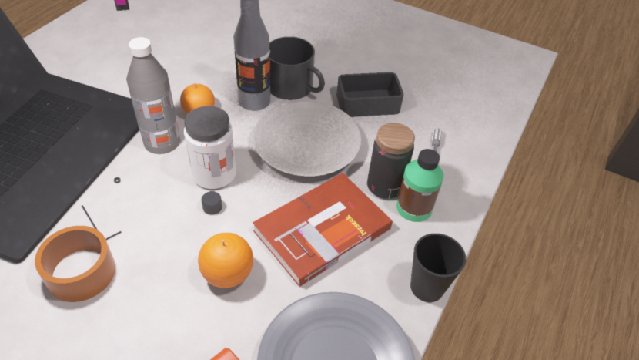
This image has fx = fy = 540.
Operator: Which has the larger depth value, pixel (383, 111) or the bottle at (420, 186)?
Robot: Pixel (383, 111)
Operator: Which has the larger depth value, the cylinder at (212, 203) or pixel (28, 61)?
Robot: Pixel (28, 61)
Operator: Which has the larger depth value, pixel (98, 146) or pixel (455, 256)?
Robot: Pixel (98, 146)
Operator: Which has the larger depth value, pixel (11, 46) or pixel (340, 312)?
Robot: Pixel (11, 46)
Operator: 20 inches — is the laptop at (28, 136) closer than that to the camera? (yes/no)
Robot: No
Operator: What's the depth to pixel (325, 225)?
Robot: 31.4 inches
